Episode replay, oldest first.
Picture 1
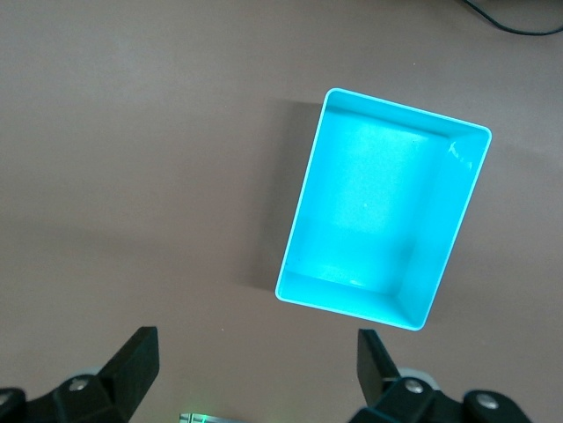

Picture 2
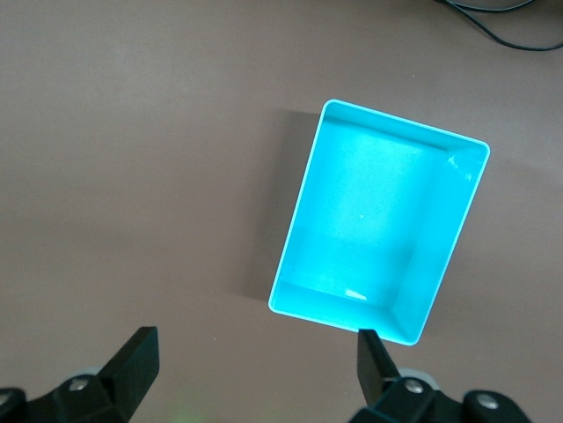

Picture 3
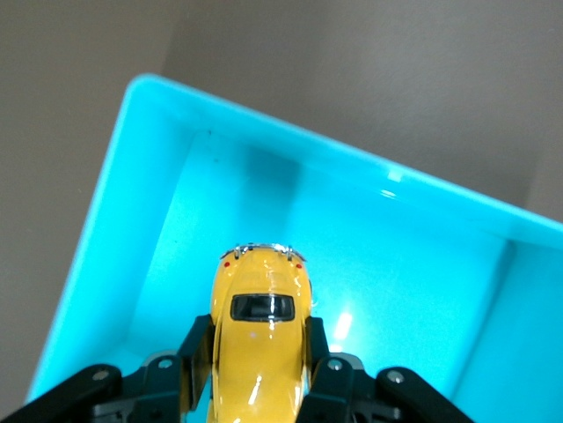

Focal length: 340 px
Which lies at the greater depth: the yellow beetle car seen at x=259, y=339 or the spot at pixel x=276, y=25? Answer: The spot at pixel x=276, y=25
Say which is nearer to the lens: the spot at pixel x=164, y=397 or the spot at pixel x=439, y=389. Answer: The spot at pixel x=164, y=397
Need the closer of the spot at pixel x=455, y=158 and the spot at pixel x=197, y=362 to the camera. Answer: The spot at pixel x=197, y=362
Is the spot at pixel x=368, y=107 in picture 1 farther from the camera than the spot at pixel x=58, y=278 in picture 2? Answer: No
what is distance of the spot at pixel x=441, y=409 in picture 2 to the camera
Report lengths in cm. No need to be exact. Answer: 10 cm
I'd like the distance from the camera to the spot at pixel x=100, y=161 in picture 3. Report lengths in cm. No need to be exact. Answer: 31 cm
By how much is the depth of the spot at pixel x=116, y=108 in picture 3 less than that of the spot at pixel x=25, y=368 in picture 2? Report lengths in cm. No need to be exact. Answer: 35 cm
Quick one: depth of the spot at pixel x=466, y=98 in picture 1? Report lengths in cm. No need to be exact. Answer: 56 cm
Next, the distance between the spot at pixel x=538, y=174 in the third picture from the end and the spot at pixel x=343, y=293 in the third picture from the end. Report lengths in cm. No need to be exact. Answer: 39 cm
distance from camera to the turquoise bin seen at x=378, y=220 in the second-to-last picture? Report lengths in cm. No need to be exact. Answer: 59 cm
